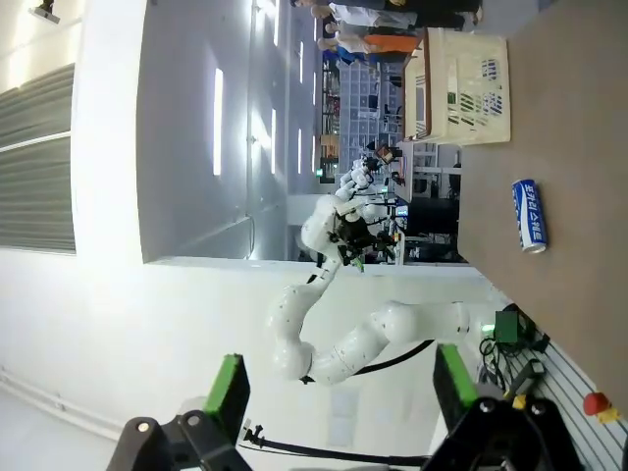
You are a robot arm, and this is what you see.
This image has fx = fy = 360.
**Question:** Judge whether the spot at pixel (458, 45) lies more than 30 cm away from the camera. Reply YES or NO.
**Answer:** YES

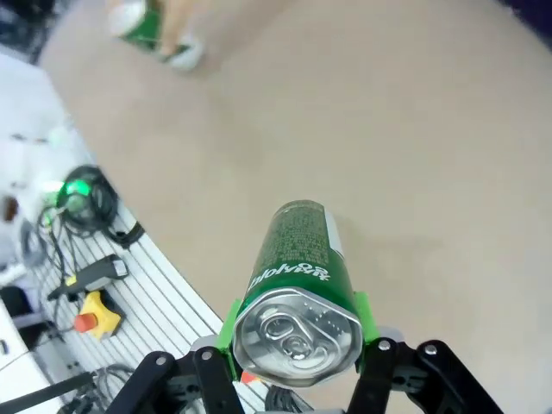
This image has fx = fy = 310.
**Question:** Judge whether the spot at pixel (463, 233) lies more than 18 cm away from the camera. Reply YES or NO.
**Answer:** YES

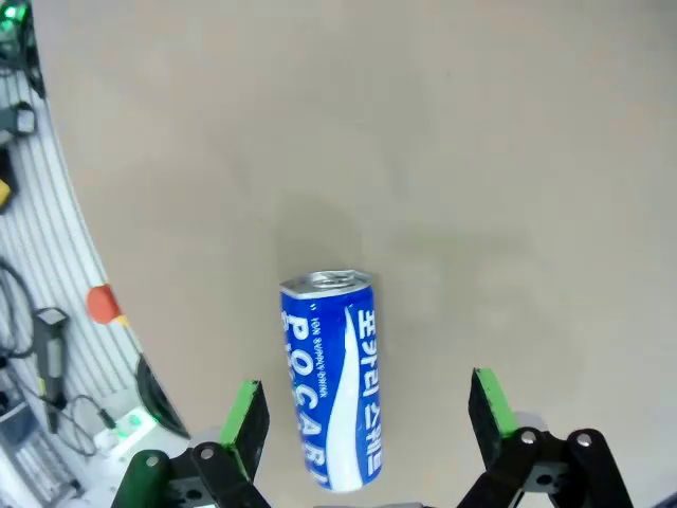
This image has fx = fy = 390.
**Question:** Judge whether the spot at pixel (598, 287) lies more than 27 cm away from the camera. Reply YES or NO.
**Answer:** NO

